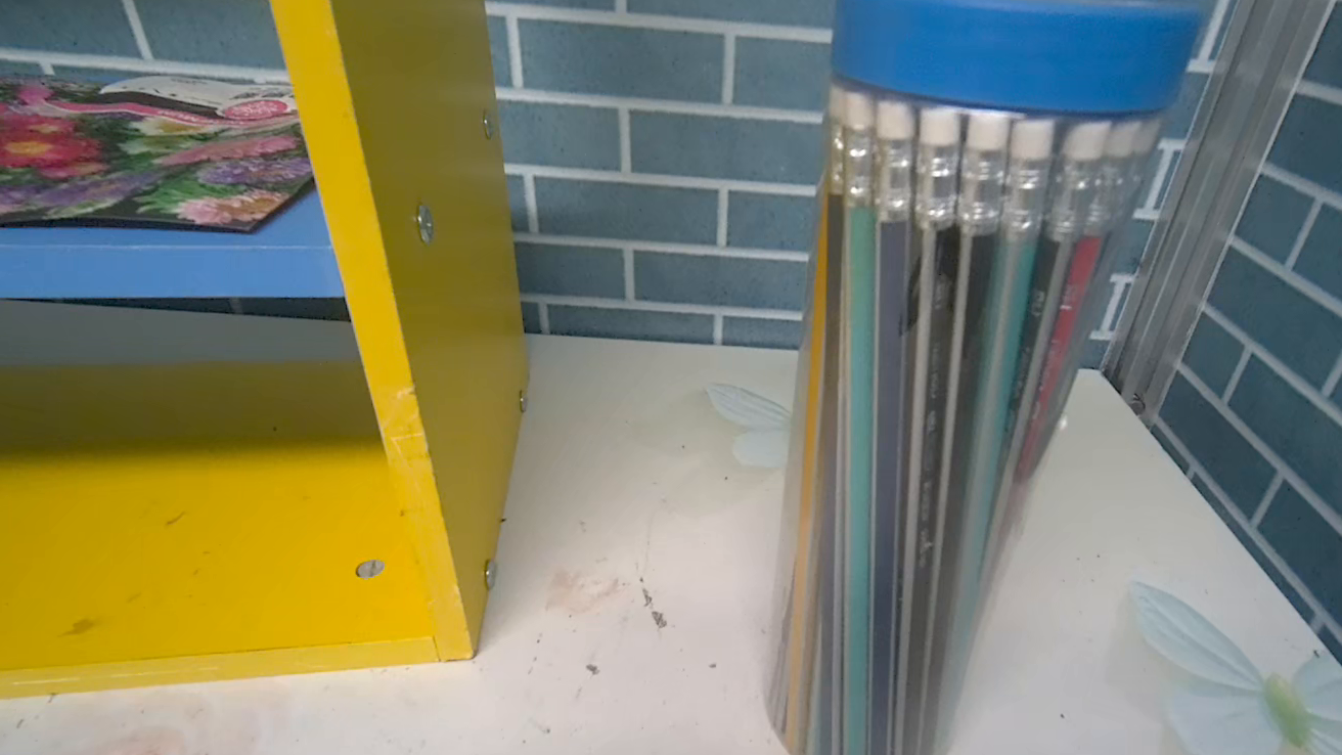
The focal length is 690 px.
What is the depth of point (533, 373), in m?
0.42
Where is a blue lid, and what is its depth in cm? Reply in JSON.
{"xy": [1009, 53], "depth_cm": 11.2}
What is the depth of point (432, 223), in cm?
21.1
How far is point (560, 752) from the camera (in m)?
0.23
